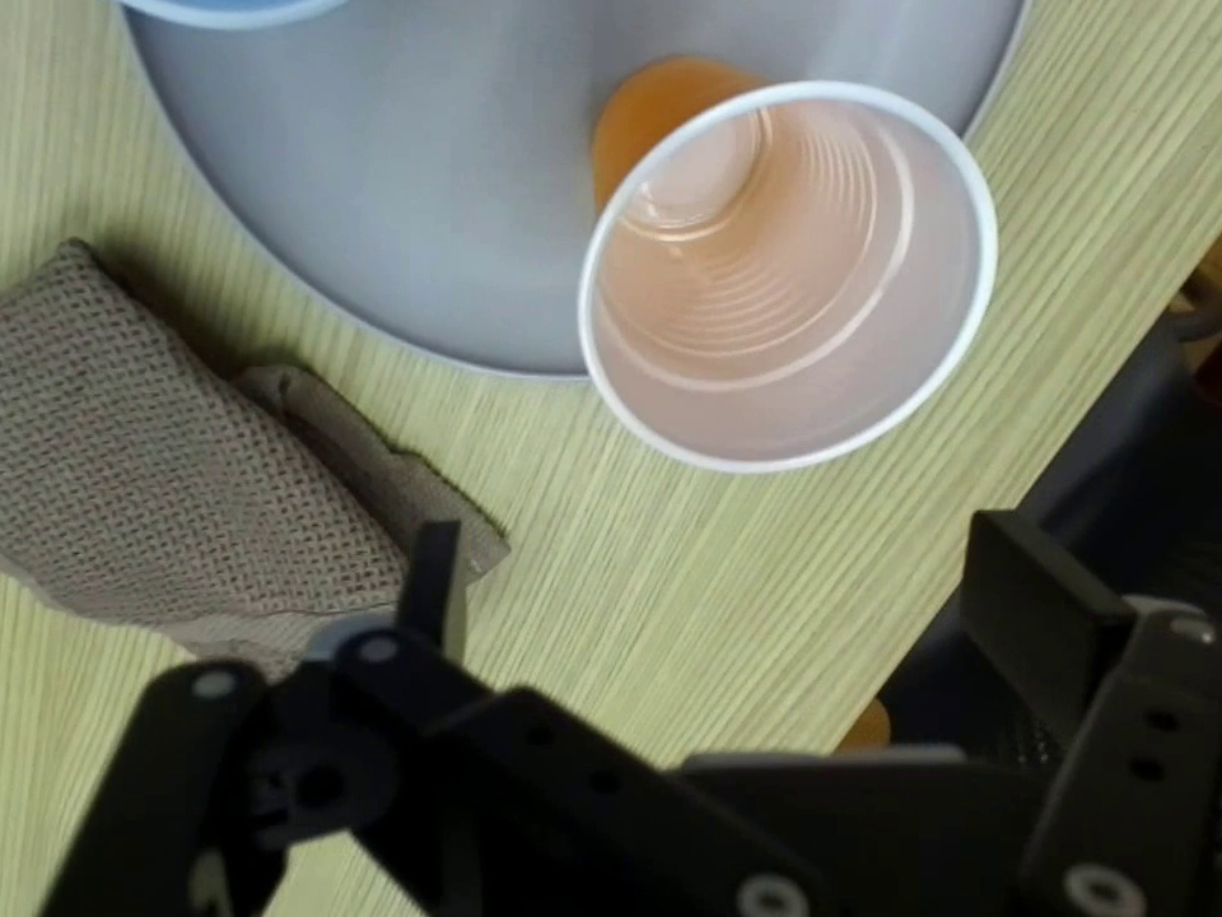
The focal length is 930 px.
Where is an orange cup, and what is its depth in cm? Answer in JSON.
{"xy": [787, 279], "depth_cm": 27.2}
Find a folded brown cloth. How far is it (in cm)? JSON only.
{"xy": [136, 471], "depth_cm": 32.0}
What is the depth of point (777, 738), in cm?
45.9
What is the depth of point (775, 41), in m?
0.288
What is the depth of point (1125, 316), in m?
0.348
